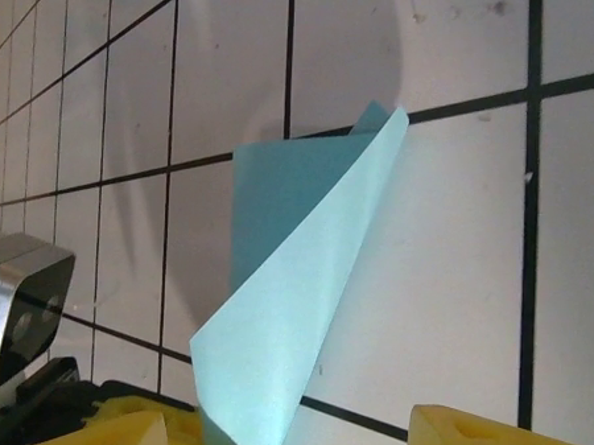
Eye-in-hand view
Estimate, in the real 3D scene, the distance from the plane at pixel x=300, y=305 to the spot at x=368, y=17. [m] 0.103 m
Estimate, in the real 3D scene, the distance from the spot at x=469, y=387 to the spot at x=119, y=255. [m] 0.247 m
Estimate, in the real 3D scene, the distance from the spot at x=306, y=322 to the spot at x=48, y=122. [m] 0.391 m
